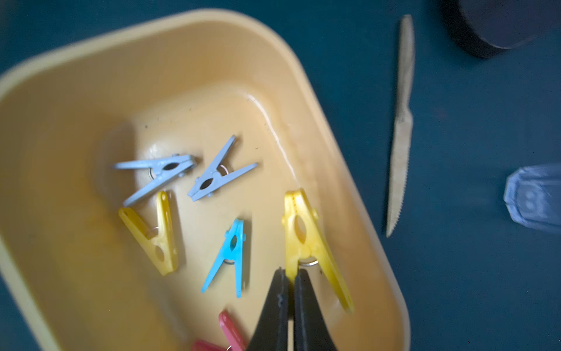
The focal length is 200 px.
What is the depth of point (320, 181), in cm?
17.3
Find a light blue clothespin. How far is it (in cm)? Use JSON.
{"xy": [230, 252], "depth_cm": 16.3}
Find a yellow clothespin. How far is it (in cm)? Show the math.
Pixel: (306, 245)
Endpoints: (285, 265), (329, 248)
Span in pixels = √((329 - 285)² + (265 - 248)²) = 47 px
Physical span ≈ 2.2 cm
Depth = focal length · physical span / span in pixels = 200 · 2.2 / 47 = 9.4 cm
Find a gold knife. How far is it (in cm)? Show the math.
Pixel: (406, 61)
Endpoints: (395, 226), (410, 16)
Span in pixels = √((410 - 395)² + (226 - 16)²) = 211 px
Physical span ≈ 23.0 cm
Depth = focal length · physical span / span in pixels = 200 · 23.0 / 211 = 21.8 cm
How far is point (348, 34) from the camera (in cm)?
21.4
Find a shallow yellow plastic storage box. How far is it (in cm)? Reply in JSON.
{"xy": [152, 90], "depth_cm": 14.1}
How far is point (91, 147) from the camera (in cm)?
13.4
